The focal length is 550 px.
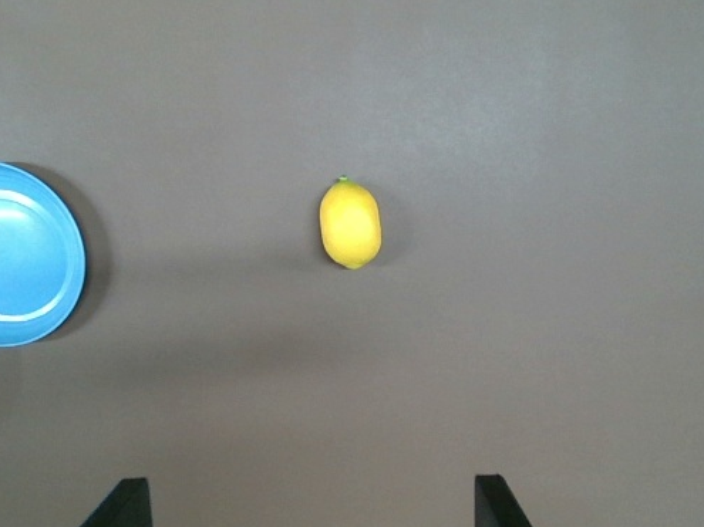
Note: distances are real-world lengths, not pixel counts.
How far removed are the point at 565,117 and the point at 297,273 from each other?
0.321m

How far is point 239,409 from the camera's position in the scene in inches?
24.47

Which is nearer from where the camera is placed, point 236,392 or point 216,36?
point 216,36

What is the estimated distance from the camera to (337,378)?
2.015 ft

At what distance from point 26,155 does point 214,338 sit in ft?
0.907

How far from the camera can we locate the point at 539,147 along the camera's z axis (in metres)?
0.572

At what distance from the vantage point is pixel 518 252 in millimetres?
589

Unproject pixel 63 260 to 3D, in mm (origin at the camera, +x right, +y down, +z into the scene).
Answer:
(-311, -3, 589)

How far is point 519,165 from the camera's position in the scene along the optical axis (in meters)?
0.575

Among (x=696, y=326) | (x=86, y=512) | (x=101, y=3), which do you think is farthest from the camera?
(x=86, y=512)

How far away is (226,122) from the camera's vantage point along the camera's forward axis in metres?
0.573

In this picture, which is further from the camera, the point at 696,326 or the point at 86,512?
the point at 86,512

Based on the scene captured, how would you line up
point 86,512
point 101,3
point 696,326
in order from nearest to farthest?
point 101,3, point 696,326, point 86,512

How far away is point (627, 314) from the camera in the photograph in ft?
1.962

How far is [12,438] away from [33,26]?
457 millimetres

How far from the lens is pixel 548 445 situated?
623 millimetres

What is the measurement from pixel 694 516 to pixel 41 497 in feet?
2.550

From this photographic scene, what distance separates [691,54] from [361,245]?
1.257 ft

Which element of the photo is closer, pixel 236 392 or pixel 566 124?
pixel 566 124

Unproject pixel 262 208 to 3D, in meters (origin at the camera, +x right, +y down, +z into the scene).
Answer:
(-0.095, -0.058, 0.586)

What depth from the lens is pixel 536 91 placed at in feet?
1.848

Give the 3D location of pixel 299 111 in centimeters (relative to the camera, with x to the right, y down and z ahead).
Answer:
(-5.4, -15.6, 57.0)

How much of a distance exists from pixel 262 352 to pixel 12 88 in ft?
1.245
